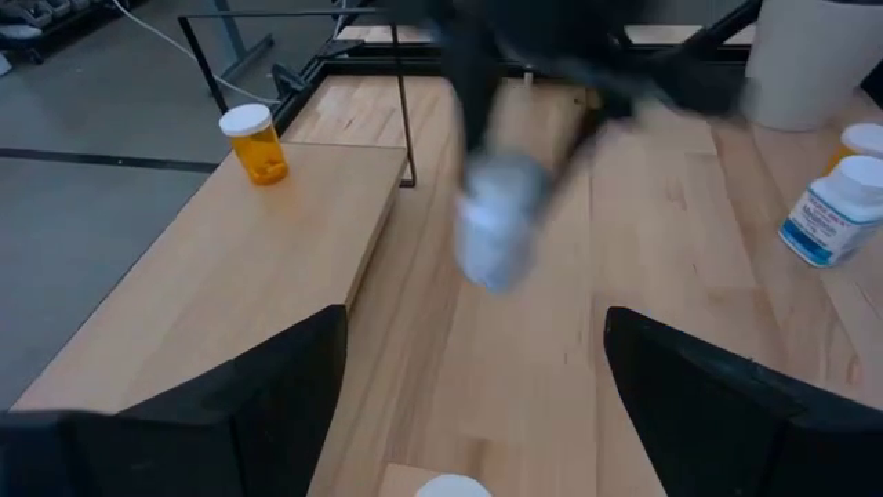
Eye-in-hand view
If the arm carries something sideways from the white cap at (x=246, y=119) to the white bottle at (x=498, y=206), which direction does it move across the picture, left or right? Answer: right
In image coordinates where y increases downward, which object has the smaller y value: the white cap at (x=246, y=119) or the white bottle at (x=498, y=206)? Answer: the white cap
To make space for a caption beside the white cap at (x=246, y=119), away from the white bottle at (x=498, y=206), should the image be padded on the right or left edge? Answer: left
